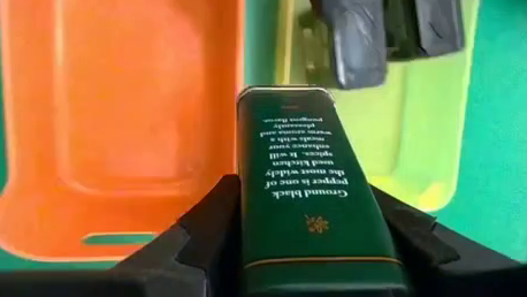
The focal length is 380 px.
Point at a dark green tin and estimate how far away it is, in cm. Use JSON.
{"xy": [320, 261], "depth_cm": 6.4}
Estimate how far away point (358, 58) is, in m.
0.219
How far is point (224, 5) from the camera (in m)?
0.247
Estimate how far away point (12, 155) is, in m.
0.229
